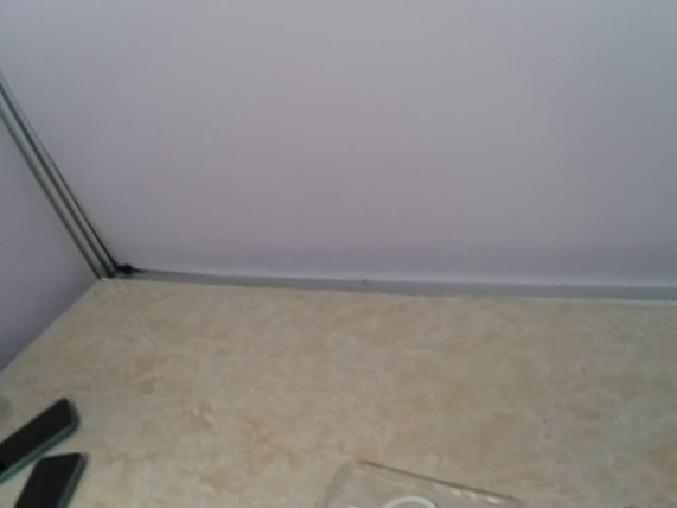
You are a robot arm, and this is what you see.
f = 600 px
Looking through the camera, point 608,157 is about 50 cm away.
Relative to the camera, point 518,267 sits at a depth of 62 cm.
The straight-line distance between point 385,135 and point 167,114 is 30 cm.
